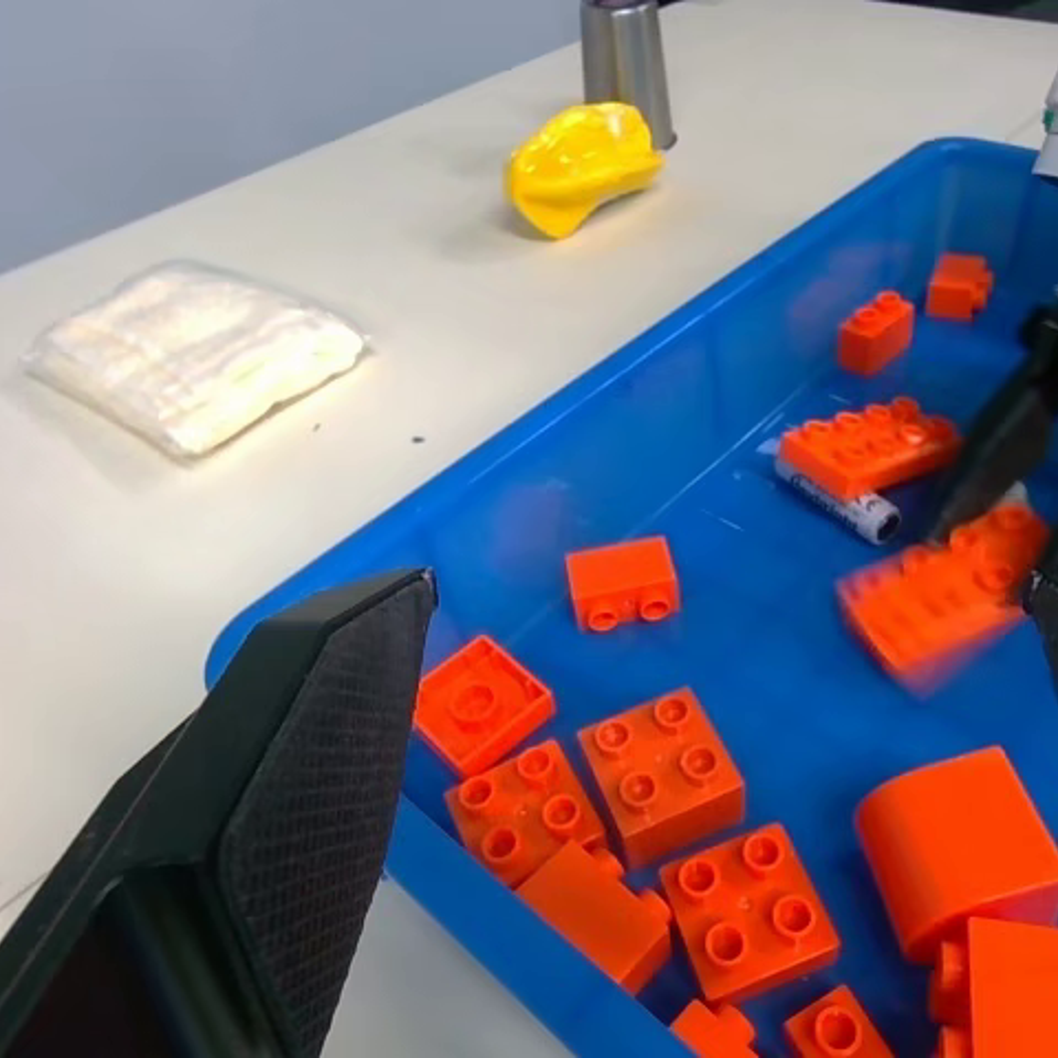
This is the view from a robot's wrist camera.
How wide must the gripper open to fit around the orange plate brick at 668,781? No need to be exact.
Maybe 3 centimeters.
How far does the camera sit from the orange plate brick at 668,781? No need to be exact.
Depth: 20 centimeters.
